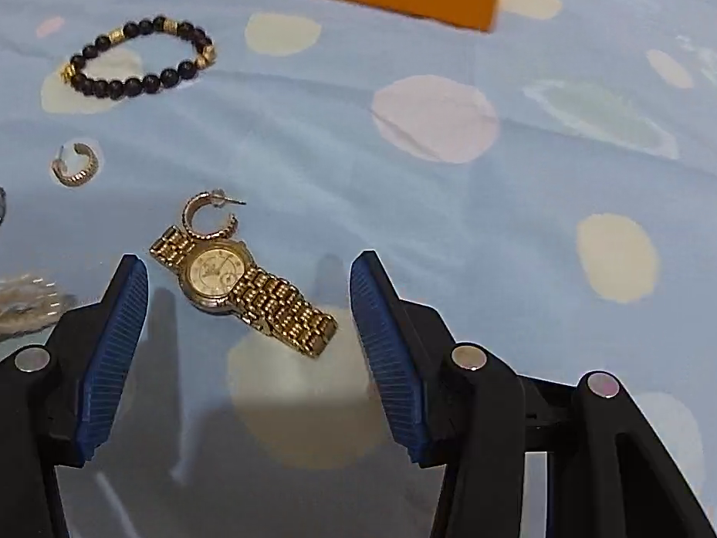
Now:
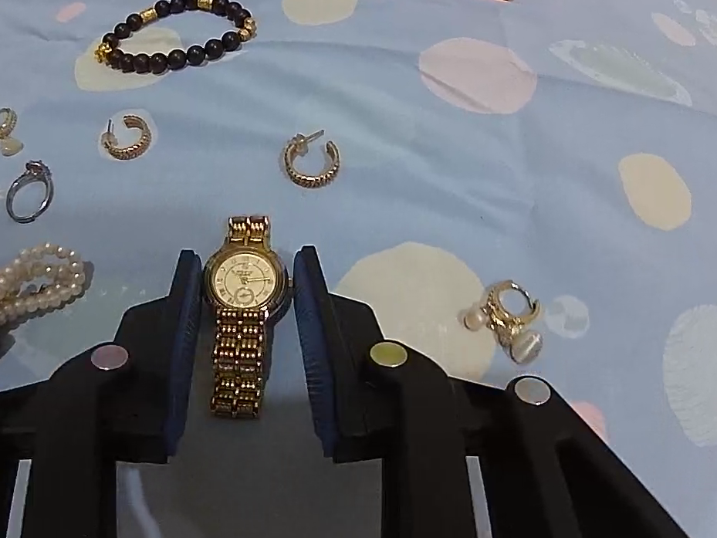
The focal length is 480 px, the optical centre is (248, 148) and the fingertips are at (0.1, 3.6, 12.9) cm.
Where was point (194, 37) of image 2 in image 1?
[154, 63]
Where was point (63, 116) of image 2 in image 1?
[24, 137]
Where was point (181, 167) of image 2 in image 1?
[120, 198]
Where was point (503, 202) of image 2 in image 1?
[433, 263]
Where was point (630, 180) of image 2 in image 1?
[588, 244]
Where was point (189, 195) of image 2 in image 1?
[124, 226]
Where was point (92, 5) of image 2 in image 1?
[69, 22]
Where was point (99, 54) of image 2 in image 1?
[65, 75]
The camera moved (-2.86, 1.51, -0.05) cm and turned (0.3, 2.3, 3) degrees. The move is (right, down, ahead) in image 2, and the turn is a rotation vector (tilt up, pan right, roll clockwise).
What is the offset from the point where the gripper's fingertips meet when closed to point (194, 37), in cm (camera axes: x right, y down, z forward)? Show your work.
In image 1: (154, 63)
Lens distortion: small
Corrected for the turn = (154, 63) rotated by (-0.3, -2.3, -3) degrees = (130, 70)
Disparity in x = 130 - 194 = -64 px
Pixels from centre = 130 - 248 = -118 px
Depth = (focal length * move right - pixels from centre * move ahead) / disparity = (480 * (-2.86) - (-118) * (-0.05)) / (-64) = (-1372.8 - 5.9) / (-64) = -1378.7 / (-64) = 21.5 cm
Right of the camera = (x - centre x) * depth / focal length = (194 - 248) * 21.5 / 480 = -2.4 cm
Down from the camera = (y - centre y) * depth / focal length = (37 - 148) * 21.5 / 480 = -5.0 cm
From the fingertips = (right, down, depth) - fingertips = (-2.4, -5.0, 21.5) - (0.1, 3.6, 12.9) = (-2.5, -8.6, 8.6) cm
Between the fingers? no
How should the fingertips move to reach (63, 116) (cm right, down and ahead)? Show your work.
In image 1: (24, 137)
Lens distortion: too large to triangulate
Depth: about 19.3 cm
Right of the camera: about -7.9 cm
Down from the camera: about -1.4 cm
From the fingertips = (right, down, depth) - fingertips = (-7.9, -1.4, 19.3) - (0.1, 3.6, 12.9) = (-8.0, -5.0, 6.4) cm
Between the fingers? no
